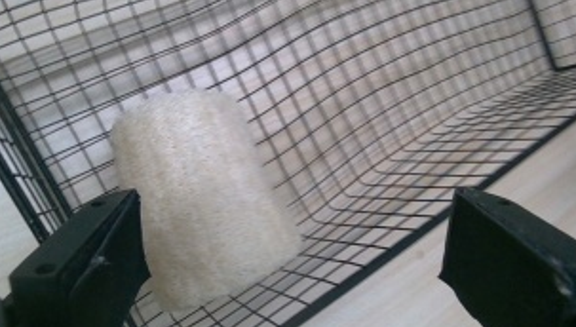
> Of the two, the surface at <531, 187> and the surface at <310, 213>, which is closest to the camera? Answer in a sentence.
Between the surface at <531, 187> and the surface at <310, 213>, the one that comes first in depth is the surface at <310, 213>.
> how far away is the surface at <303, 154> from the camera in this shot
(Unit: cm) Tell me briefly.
The depth of the surface at <303, 154> is 23.7 cm.
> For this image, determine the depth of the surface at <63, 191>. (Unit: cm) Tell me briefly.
The scene depth at the surface at <63, 191> is 18.0 cm.
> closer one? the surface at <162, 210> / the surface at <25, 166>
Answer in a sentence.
Out of the surface at <162, 210> and the surface at <25, 166>, closest to the camera is the surface at <162, 210>.
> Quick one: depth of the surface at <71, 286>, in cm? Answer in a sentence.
Seen from the camera, the surface at <71, 286> lies at a depth of 6.1 cm.
